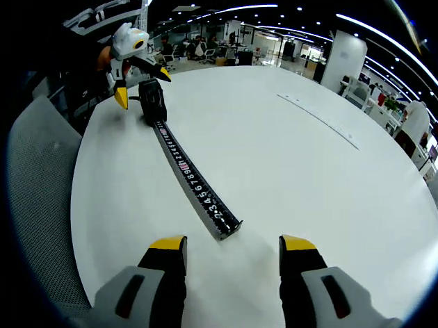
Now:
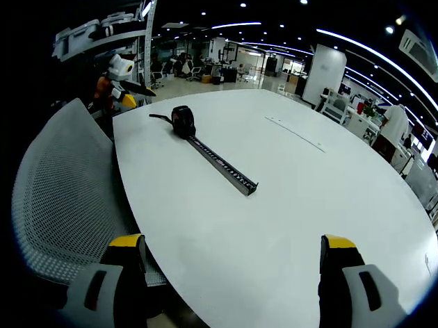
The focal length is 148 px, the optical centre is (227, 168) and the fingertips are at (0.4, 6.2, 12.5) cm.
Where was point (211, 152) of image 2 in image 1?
[176, 147]
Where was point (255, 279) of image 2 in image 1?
out of view
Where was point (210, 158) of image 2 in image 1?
[173, 155]
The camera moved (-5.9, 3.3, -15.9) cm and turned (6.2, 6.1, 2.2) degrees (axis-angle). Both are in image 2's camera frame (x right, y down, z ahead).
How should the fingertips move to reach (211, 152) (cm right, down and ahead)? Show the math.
Same point in image 1: (176, 147)
Lens distortion: small
Corrected for the turn = (176, 147) rotated by (-6.2, -6.1, -2.2) degrees = (158, 165)
Parallax in x = 158 - 211 = -53 px
Pixels from centre = 158 - 227 = -69 px
Depth = (focal length · move right - pixels from centre · move ahead) / parallax = (148 · (-5.9) - (-69) · (-15.9)) / (-53) = (-873.2 - 1097.1) / (-53) = -1970.3 / (-53) = 37.2 cm
Right of the camera ≈ -4.2 cm
Down from the camera ≈ -4.0 cm
From the fingertips = (right, down, depth) - fingertips = (-4.2, -4.0, 37.2) - (0.4, 6.2, 12.5) = (-4.6, -10.2, 24.7) cm
Would closing now pinch that exact spot? no
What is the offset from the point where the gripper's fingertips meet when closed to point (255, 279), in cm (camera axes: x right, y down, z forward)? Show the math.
Same point in image 1: out of view, so can't triangulate
Depth by eye ≈ 17.3 cm
Right of the camera ≈ 4.2 cm
Down from the camera ≈ 16.6 cm
From the fingertips = (right, down, depth) - fingertips = (4.2, 16.6, 17.3) - (0.4, 6.2, 12.5) = (3.8, 10.4, 4.8) cm
Would closing now pinch that exact spot? no
